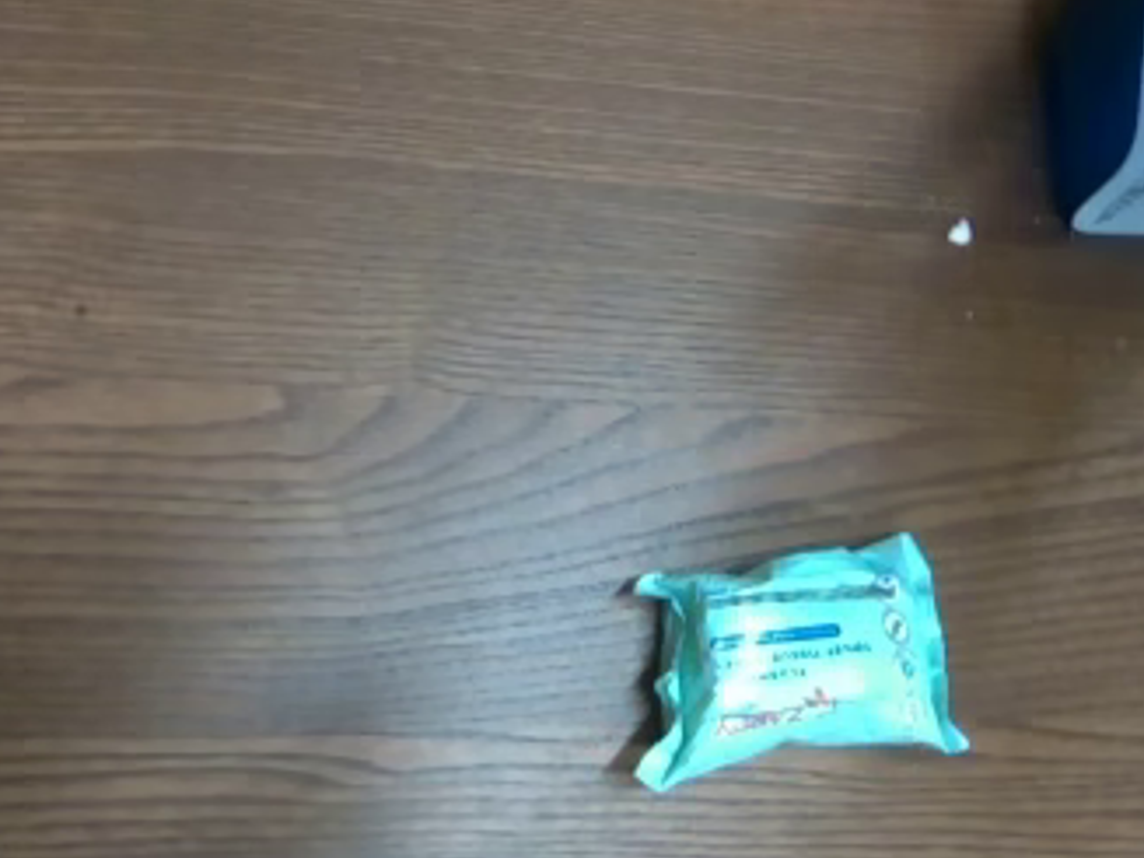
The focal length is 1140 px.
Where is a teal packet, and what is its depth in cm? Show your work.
Location: (806, 660)
Opposite edges: (661, 677), (942, 641)
Apparent size = √((942 - 661)² + (677 - 641)²) = 283 px
Real size ≈ 10.4 cm
Distance = focal length · real size / apparent size = 1140 · 10.4 / 283 = 41.9 cm
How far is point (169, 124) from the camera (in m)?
0.412
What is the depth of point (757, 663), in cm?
39.0
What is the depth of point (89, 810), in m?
0.373
